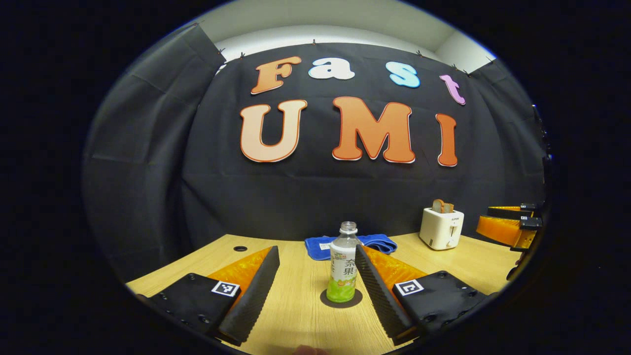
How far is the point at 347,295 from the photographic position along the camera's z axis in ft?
0.732

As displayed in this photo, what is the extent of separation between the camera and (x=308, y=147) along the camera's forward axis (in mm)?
574

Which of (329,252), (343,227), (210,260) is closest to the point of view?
(343,227)

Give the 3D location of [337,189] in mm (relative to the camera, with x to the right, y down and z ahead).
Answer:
(83, 41, 574)

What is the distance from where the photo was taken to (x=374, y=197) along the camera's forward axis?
1.876ft

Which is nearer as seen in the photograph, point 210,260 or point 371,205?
point 210,260

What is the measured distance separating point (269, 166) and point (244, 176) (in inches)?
4.56

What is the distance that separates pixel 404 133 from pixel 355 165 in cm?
26.9

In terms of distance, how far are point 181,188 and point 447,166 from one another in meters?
1.247

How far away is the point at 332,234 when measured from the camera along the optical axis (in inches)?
23.46

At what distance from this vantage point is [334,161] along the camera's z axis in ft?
1.860

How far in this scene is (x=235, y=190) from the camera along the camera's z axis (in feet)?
1.931

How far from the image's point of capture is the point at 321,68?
636 millimetres

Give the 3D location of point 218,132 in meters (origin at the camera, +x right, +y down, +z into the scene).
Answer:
(-0.456, -0.252, 0.617)

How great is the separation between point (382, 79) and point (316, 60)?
1.271 feet

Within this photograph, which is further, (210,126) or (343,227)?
(210,126)

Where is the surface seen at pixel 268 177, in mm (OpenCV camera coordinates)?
(-177, -9, 582)

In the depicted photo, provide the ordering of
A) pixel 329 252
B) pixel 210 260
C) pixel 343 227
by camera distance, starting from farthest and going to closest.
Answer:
pixel 329 252
pixel 210 260
pixel 343 227

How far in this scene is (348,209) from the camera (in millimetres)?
581

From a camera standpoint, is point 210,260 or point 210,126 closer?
point 210,260

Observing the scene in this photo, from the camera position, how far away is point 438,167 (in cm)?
55.0

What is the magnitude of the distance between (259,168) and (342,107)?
0.433 metres

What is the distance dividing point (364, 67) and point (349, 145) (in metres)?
0.554
